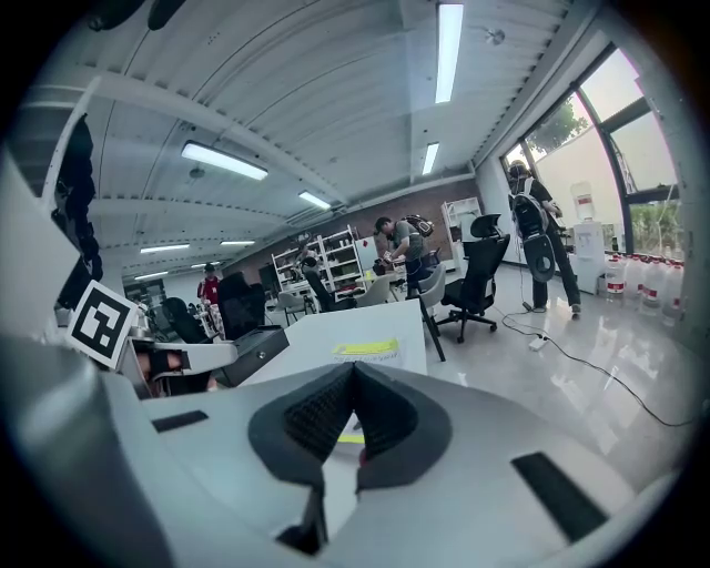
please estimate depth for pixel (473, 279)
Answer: Maybe 1.18 m.
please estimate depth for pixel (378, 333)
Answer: Maybe 0.48 m.
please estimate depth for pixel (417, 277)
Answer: Maybe 1.85 m.
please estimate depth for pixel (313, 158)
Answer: Maybe 2.42 m.
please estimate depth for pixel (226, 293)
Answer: Maybe 1.15 m.
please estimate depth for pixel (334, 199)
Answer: Maybe 4.20 m.
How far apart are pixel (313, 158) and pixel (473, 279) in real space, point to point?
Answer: It comes to 2.92 m.
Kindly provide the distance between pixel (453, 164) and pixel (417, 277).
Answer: I'd say 3.85 m.
